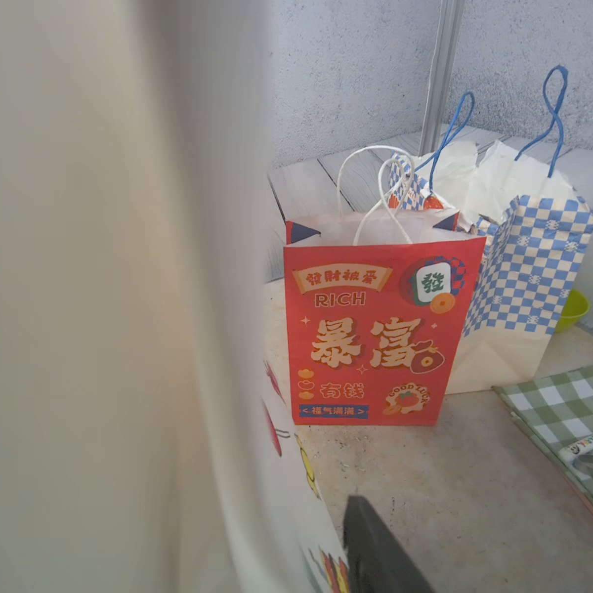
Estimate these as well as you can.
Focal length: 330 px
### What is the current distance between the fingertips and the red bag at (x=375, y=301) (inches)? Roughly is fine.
12

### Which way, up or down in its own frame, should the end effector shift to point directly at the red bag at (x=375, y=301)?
down

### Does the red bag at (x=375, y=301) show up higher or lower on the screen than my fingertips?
higher

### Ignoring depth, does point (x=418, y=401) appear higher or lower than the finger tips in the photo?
higher

